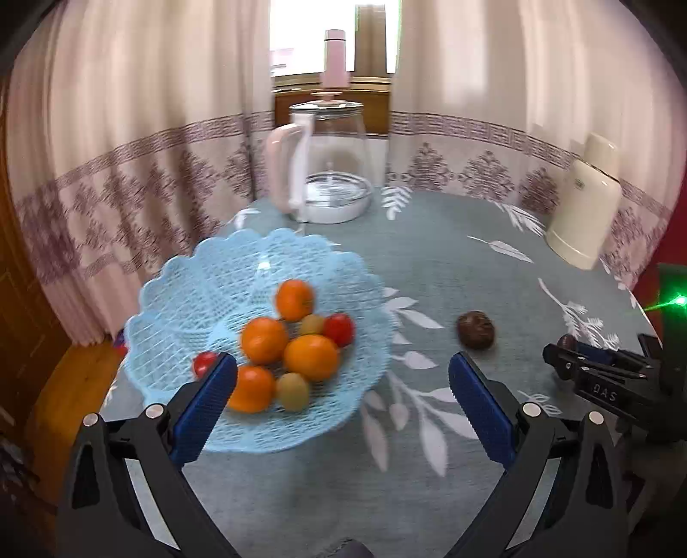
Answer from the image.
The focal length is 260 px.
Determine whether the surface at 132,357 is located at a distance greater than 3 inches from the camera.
yes
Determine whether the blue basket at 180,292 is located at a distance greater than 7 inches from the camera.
yes
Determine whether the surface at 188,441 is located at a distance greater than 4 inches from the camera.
no
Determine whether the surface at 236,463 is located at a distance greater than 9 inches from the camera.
no
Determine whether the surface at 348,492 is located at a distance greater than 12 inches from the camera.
no
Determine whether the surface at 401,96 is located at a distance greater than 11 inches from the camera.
yes
